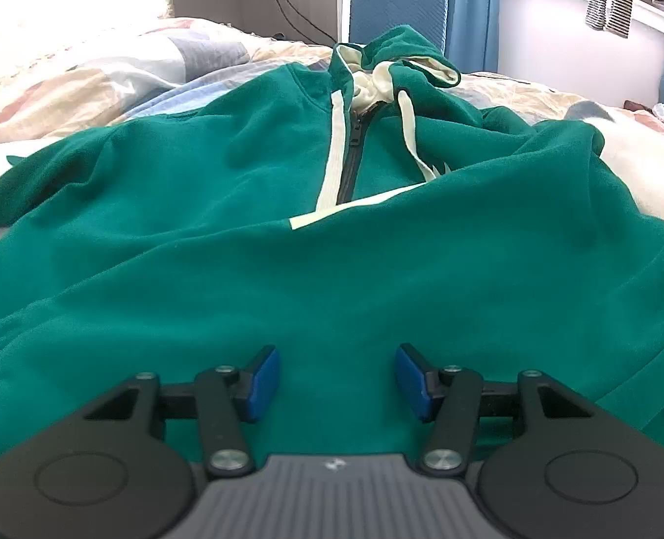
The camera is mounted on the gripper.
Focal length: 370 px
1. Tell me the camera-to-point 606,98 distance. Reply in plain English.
About 157.9cm.
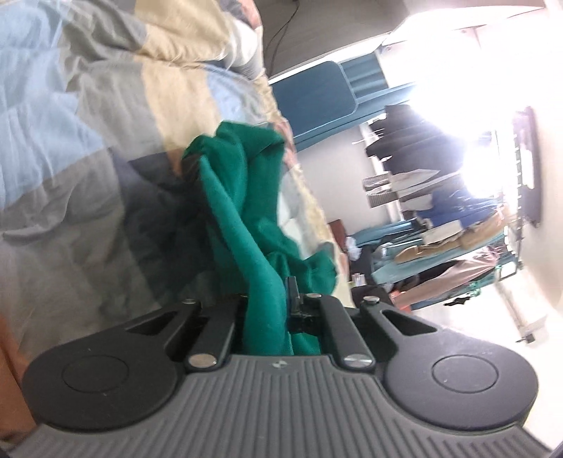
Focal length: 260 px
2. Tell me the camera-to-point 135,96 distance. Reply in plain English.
About 32.3cm.
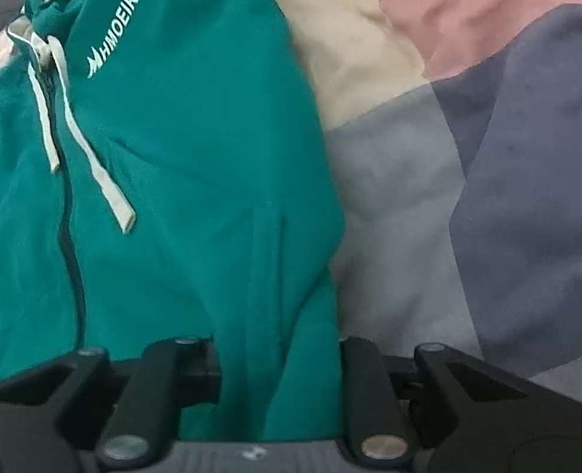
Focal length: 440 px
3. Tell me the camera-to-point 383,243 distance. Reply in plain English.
About 19.2cm.
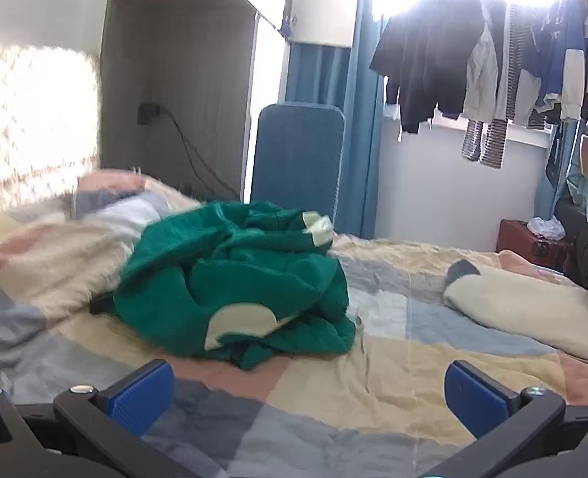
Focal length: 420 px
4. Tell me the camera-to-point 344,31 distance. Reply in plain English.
About 251.7cm.
